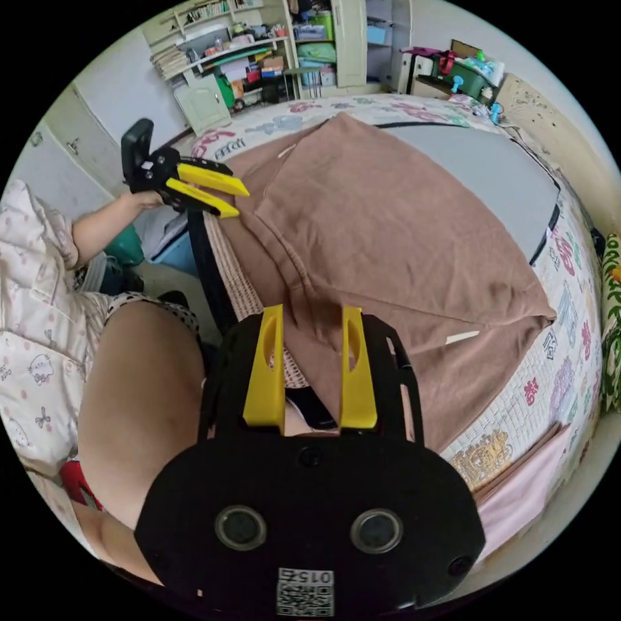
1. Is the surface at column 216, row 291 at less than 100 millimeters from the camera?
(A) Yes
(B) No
B
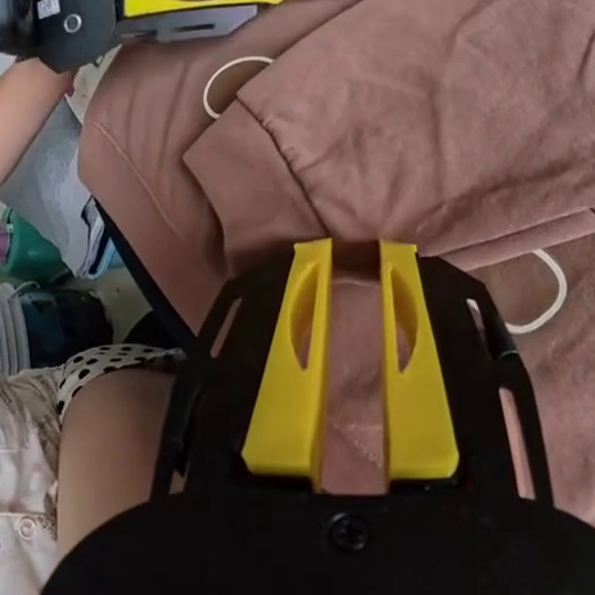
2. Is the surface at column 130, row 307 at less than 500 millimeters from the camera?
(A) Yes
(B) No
B
